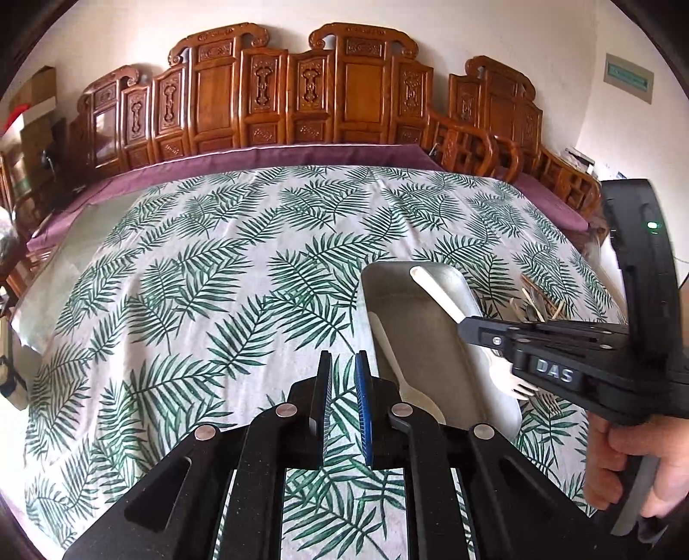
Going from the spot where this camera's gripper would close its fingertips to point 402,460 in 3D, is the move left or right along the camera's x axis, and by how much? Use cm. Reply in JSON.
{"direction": "right", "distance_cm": 1.7}

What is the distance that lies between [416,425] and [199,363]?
24.7cm

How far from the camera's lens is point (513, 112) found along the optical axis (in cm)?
102.5

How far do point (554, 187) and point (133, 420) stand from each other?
1.85 meters

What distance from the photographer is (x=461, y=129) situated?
0.80m

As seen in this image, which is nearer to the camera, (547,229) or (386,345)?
(386,345)

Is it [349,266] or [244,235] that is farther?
[244,235]

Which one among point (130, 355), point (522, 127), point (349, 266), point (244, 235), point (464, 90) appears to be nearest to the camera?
point (130, 355)

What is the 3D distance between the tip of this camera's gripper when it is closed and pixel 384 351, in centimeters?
13.7

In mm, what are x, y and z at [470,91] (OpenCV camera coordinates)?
(669, -1066, 976)

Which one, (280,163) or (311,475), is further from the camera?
(280,163)

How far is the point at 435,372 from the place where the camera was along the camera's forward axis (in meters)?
0.26

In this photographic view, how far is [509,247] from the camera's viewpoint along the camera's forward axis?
435 mm

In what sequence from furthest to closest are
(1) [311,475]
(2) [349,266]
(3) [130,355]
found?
(2) [349,266]
(3) [130,355]
(1) [311,475]

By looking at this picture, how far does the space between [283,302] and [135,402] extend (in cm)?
21.3

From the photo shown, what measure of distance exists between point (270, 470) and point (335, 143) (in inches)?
50.96

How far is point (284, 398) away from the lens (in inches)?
9.10

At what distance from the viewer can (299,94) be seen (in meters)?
0.95

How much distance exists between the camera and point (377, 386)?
0.10 meters

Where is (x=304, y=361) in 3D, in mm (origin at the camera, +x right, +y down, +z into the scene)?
(-40, 68, 260)

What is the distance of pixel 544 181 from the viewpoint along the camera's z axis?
1162 mm

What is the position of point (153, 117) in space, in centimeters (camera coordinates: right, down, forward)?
(-95.3, -88.1, 84.3)

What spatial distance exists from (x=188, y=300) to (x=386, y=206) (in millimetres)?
376

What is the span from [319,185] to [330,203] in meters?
0.08

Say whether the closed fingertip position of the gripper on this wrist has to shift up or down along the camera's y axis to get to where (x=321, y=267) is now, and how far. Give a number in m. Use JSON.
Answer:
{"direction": "up", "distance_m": 0.069}

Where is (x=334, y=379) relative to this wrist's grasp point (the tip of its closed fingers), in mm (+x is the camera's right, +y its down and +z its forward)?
(-9, 49, 118)

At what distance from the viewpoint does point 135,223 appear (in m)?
0.41
